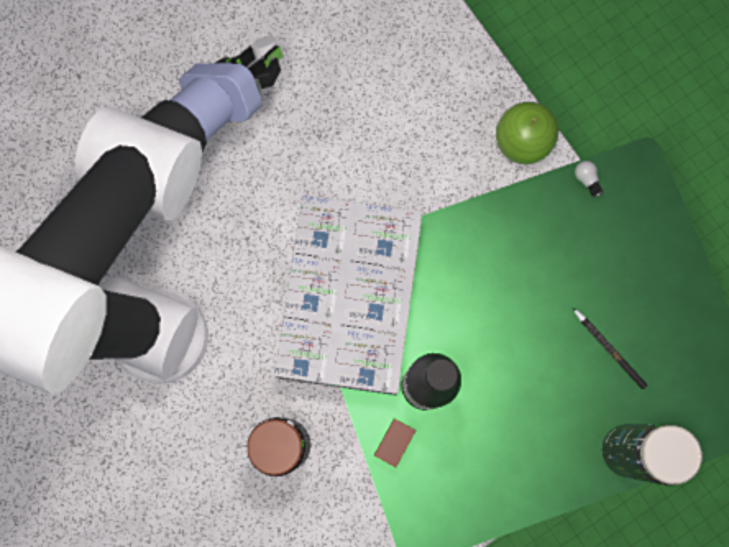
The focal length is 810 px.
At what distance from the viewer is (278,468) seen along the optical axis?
2.880 ft

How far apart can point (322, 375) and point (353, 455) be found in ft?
0.400

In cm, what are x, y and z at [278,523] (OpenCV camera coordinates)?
(-10.7, 30.8, 97.9)

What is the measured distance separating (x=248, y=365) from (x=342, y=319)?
0.480 ft

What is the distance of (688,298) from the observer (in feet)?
3.373

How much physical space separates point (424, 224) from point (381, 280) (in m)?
0.120

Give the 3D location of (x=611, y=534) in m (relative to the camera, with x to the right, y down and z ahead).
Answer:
(0.505, 0.534, 1.630)

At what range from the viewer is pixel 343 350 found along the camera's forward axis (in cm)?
95.3

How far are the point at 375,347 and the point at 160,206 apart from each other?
0.993 feet

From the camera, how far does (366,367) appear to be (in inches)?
37.39

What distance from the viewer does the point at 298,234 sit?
980mm

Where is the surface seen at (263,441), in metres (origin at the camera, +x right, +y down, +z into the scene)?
(-0.112, 0.186, 0.884)

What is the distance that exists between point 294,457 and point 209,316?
0.242m

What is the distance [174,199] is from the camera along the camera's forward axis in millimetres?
844

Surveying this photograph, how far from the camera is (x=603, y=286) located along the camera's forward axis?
3.383 ft

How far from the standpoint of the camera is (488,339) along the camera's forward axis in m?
1.019

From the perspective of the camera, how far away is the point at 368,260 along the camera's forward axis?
0.974 meters
